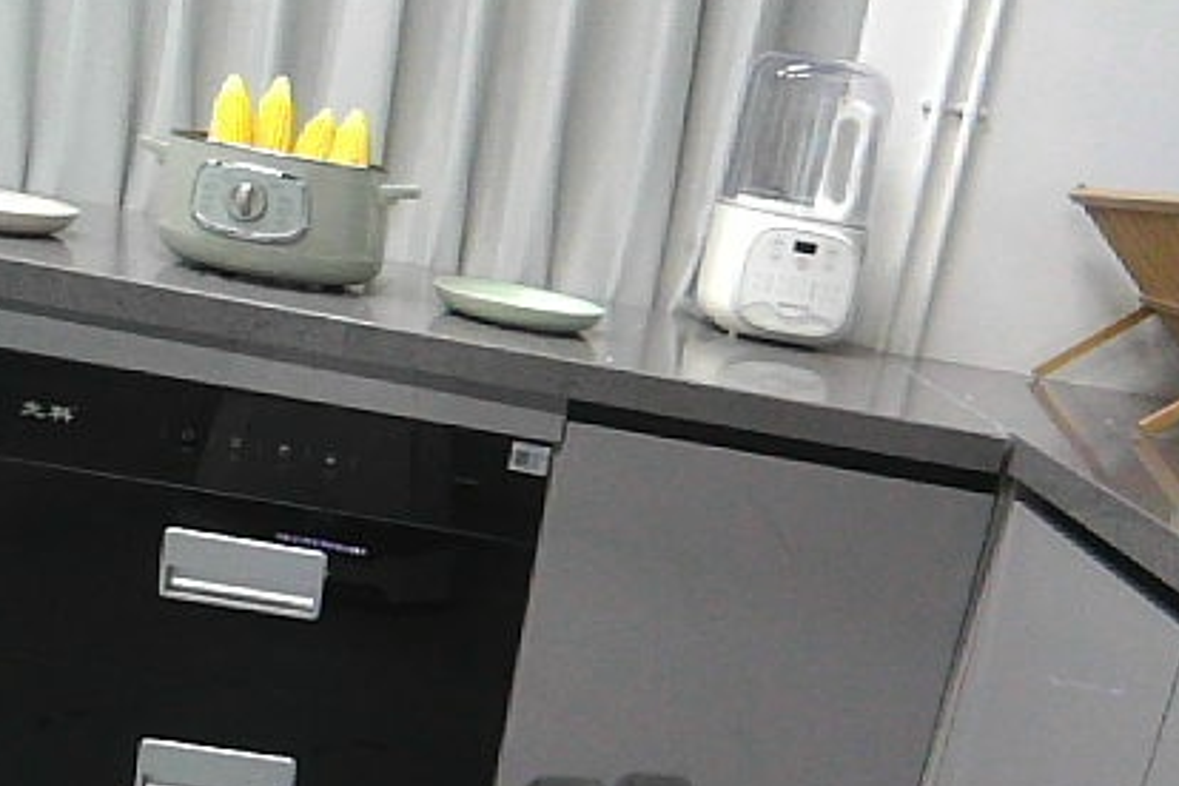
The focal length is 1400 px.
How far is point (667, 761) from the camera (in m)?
1.539
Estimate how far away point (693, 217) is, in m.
2.004
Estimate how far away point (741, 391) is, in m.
1.422
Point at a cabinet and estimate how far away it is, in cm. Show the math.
Position in the image: (744, 690)
Edge pixels: (518, 658), (929, 752)
Size in the image = √((929 - 518)² + (752 - 658)²) = 422 px
Physical size ≈ 46.2 cm
Depth = focal length × physical size / size in the image = 1400 × 46.2 / 422 = 153.3 cm
